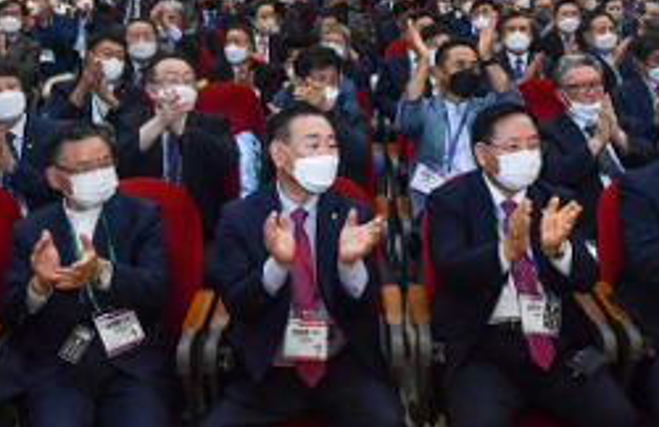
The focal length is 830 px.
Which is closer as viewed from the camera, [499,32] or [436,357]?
[436,357]

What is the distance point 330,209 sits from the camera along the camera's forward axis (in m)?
2.62

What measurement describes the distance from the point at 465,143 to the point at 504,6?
5.09 meters

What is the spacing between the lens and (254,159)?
155 inches

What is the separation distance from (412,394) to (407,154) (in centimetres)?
190

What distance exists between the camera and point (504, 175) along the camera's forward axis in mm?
2431

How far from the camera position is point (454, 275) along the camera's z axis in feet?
7.82

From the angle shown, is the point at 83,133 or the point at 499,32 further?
the point at 499,32

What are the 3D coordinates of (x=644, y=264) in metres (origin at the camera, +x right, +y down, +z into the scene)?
(0.94, 0.16, 2.38)

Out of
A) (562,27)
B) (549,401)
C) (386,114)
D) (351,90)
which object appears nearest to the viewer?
(549,401)

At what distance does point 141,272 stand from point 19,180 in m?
1.46

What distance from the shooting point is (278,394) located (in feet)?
8.08

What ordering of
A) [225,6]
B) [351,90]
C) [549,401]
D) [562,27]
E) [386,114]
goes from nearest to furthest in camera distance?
[549,401]
[351,90]
[386,114]
[562,27]
[225,6]

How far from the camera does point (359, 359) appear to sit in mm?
2525

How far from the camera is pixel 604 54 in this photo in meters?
5.61

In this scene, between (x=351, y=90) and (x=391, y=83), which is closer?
(x=351, y=90)

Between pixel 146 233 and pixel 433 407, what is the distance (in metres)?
1.04

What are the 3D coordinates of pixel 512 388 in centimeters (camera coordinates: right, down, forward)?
(53, 50, 238)

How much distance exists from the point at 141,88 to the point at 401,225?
201 centimetres

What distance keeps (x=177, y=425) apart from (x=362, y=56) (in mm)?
4523

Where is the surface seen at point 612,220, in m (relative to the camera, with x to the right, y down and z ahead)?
(0.95, 0.02, 2.68)

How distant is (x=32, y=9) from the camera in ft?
27.4

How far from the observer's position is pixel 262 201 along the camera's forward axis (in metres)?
2.67
